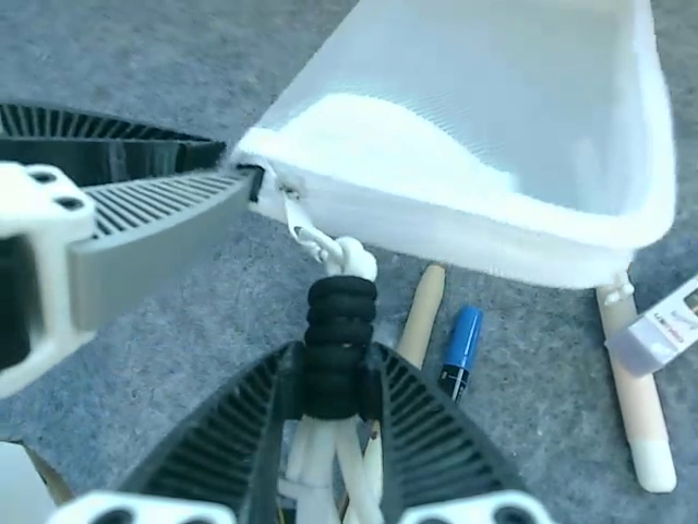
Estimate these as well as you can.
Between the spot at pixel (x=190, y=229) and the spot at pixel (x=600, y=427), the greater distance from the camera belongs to the spot at pixel (x=600, y=427).
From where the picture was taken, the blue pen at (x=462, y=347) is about 19 cm away.
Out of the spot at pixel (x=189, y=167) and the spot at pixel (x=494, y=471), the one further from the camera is the spot at pixel (x=189, y=167).
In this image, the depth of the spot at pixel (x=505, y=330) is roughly 19 cm.
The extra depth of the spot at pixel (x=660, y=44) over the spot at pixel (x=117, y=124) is 7 cm.
